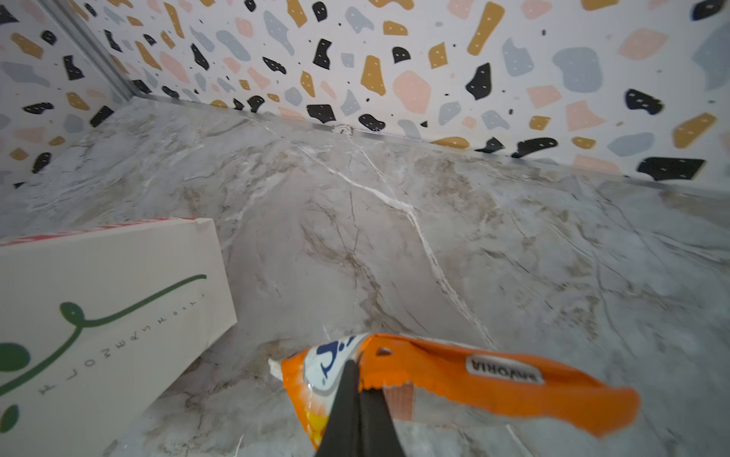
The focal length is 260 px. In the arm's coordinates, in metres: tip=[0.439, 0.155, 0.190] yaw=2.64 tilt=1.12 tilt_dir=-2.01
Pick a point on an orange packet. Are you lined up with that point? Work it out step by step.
Orange packet: pixel (429, 365)
Going straight down, the gripper lands at: (381, 408)
Offset right in the picture ≈ 0.027 m
Offset up in the picture ≈ 0.001 m
Picture right, in the arm's axes = (cos(yaw), sin(yaw)) = (cos(2.64), sin(2.64)) = (-0.877, 0.481)
Picture up, in the arm's axes = (-sin(yaw), cos(yaw)) = (-0.481, -0.877)
Move = offset right × picture right + offset up × picture up = 0.027 × (-0.877, 0.481) + 0.001 × (-0.481, -0.877) = (-0.024, 0.012) m
Target = tip + move = (0.439, 0.155) + (-0.024, 0.012) = (0.415, 0.167) m
Length of the move = √((-0.024)² + 0.012²) = 0.027 m
Lined up (within 0.02 m)? 0.027 ≥ 0.02, so no
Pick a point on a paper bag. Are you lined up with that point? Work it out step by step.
Paper bag: pixel (115, 297)
Going straight down, the gripper lands at: (381, 408)
Offset right in the picture ≈ -0.160 m
Offset up in the picture ≈ 0.049 m
Picture right, in the arm's axes = (cos(yaw), sin(yaw)) = (cos(2.64), sin(2.64)) = (-0.877, 0.481)
Picture up, in the arm's axes = (-sin(yaw), cos(yaw)) = (-0.481, -0.877)
Move = offset right × picture right + offset up × picture up = -0.160 × (-0.877, 0.481) + 0.049 × (-0.481, -0.877) = (0.117, -0.120) m
Target = tip + move = (0.439, 0.155) + (0.117, -0.120) = (0.556, 0.035) m
Length of the move = √(0.117² + (-0.120)²) = 0.168 m
Lined up (within 0.02 m)? 0.168 ≥ 0.02, so no
